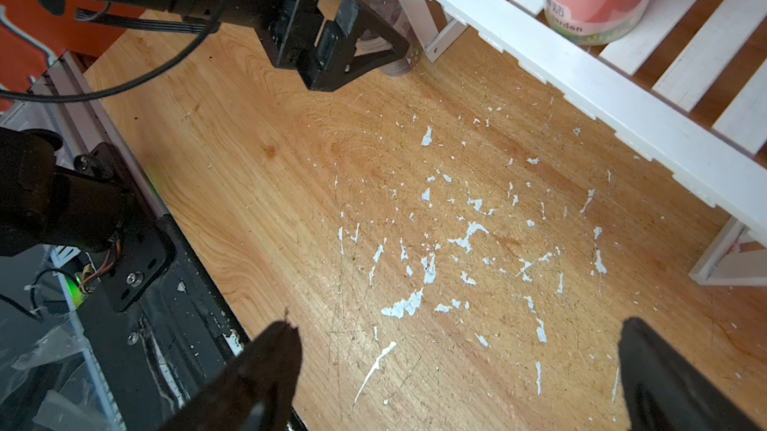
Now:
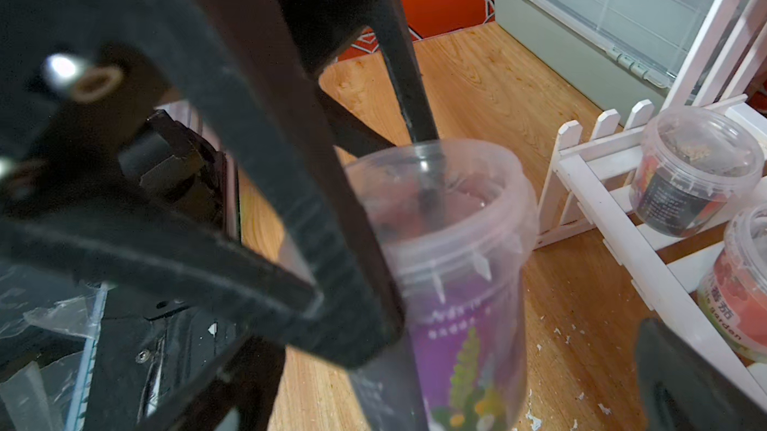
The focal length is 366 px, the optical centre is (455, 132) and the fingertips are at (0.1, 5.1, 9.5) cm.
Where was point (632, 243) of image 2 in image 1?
out of view
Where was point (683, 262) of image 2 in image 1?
out of view
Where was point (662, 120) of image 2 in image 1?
out of view
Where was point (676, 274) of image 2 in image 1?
[522, 4]
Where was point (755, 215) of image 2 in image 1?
out of view
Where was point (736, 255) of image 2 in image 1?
out of view
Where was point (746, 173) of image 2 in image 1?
out of view
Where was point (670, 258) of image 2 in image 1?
out of view
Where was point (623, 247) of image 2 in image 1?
[461, 7]
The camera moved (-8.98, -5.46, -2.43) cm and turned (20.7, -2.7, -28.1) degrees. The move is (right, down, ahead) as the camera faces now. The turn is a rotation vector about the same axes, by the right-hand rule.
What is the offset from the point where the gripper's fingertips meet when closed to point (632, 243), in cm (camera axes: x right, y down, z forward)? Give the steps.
In image 1: out of view, so can't triangulate
Depth by eye ≈ 25.4 cm
Right of the camera ≈ 12.3 cm
Down from the camera ≈ 7.2 cm
Offset = (right, down, depth) − fingertips = (12.3, 7.2, 25.4) − (0.1, 5.1, 9.5) = (12.2, 2.1, 15.9) cm
Between the fingers? no
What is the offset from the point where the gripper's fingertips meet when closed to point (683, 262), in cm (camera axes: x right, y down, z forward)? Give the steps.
In image 1: out of view, so can't triangulate
Depth by eye ≈ 25.2 cm
Right of the camera ≈ 15.8 cm
Down from the camera ≈ 8.4 cm
Offset = (right, down, depth) − fingertips = (15.8, 8.4, 25.2) − (0.1, 5.1, 9.5) = (15.7, 3.3, 15.7) cm
Between the fingers? no
